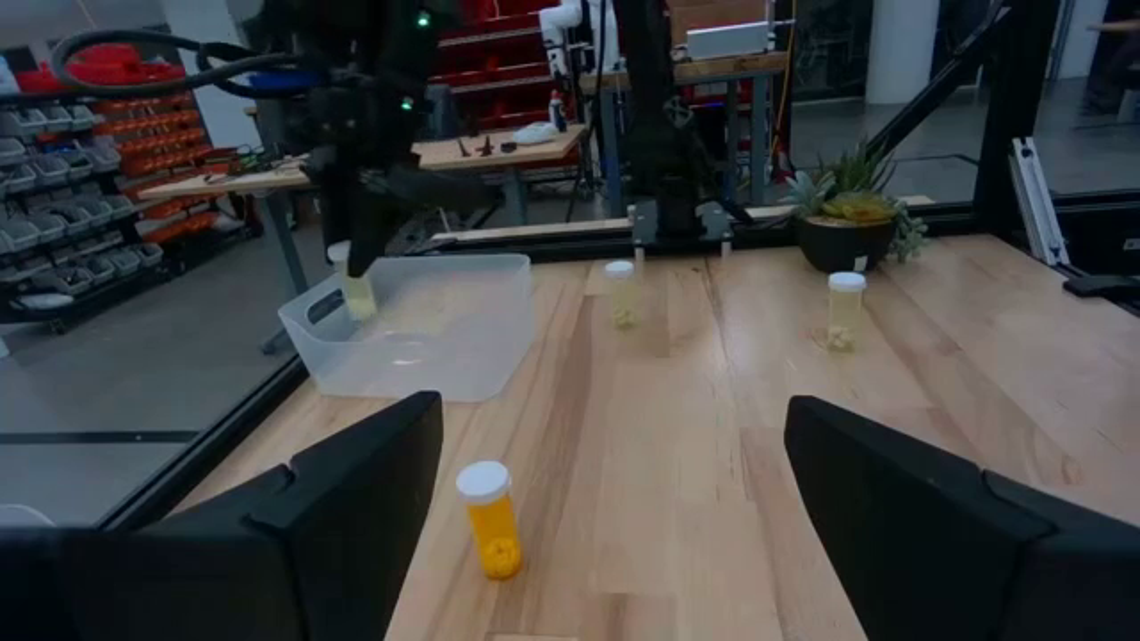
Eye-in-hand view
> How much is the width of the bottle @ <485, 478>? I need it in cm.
2.1 centimetres
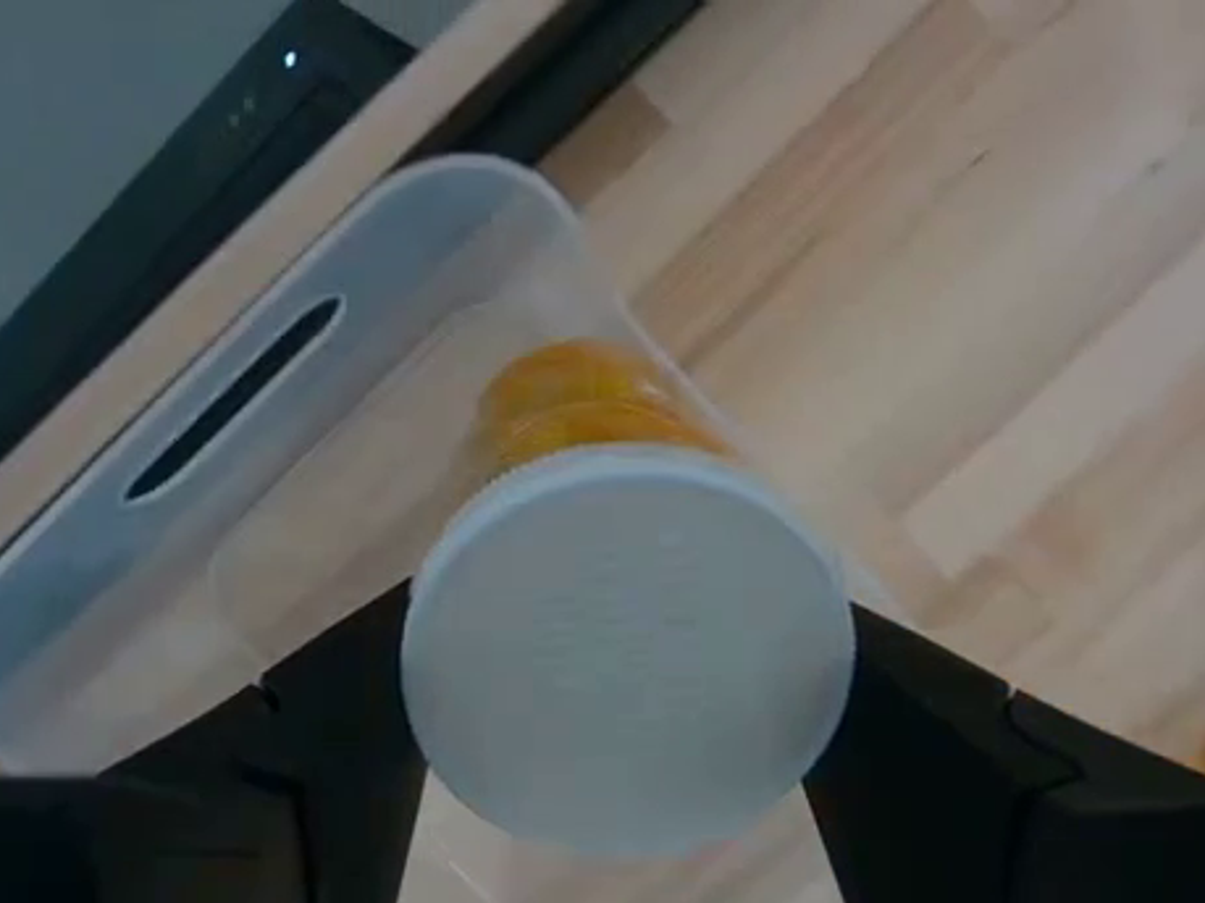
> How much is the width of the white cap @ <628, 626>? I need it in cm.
4.0 centimetres
